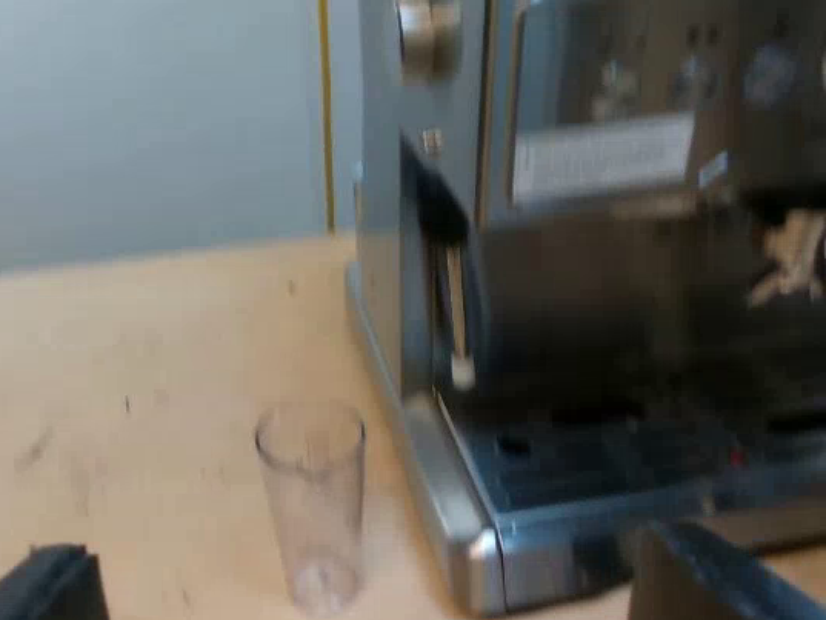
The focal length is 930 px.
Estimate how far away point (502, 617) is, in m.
0.483
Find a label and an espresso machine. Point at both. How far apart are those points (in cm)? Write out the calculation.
Label: at (577, 160), depth ≈ 34.4 cm
Espresso machine: at (588, 306), depth ≈ 53.1 cm
Gap across the image ≈ 6.4 cm
Depth gap = 53.1 - 34.4 = 18.7 cm
Distance = √(gap across the image² + depth gap²) = √(6.4² + 18.7²) = 19.8 cm
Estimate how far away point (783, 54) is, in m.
0.332
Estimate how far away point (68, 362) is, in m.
0.682
